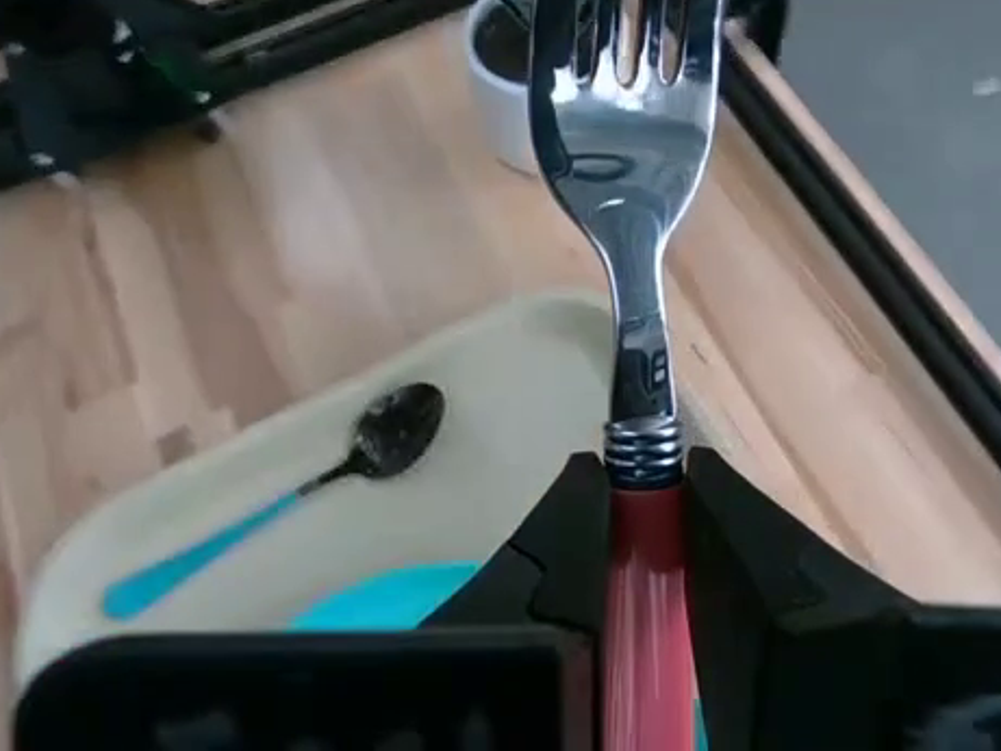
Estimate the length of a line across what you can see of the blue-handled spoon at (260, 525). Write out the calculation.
Real size ≈ 20.2 cm
Endpoints: (126, 620), (444, 397)
Apparent size = √((444 − 126)² + (620 − 397)²) = 388 px
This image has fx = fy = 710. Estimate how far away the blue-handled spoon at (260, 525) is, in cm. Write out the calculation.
Distance = focal length × real size / apparent size = 710 × 20.2 / 388 = 37.0 cm
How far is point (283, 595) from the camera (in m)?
0.365
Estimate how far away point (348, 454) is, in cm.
38.8
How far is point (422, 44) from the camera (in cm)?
51.9
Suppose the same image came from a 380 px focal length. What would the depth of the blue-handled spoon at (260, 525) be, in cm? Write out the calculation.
Distance = focal length × real size / apparent size = 380 × 20.2 / 388 = 19.8 cm
